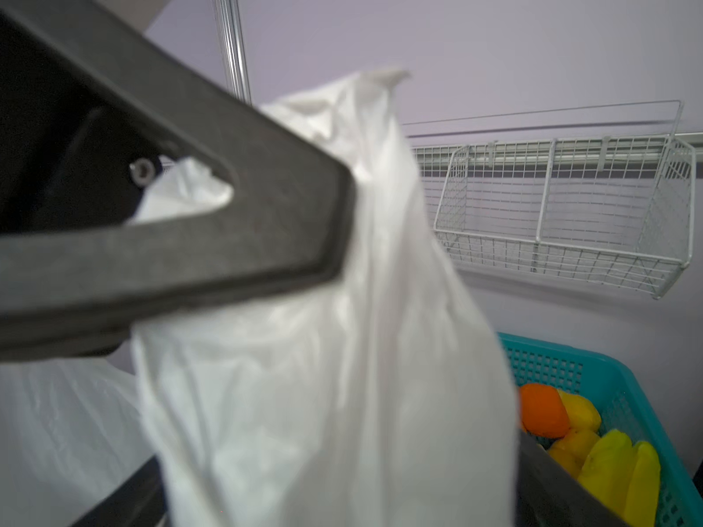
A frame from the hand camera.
1. Report the depth value at point <557, 171>.
Somewhere near 15.9 in.
2. Report the depth value at point <684, 427>.
Somewhere near 16.3 in.
3. Report the depth value at point <146, 160>.
Somewhere near 2.9 in.
4. Report the depth value at point <107, 171>.
Somewhere near 2.6 in.
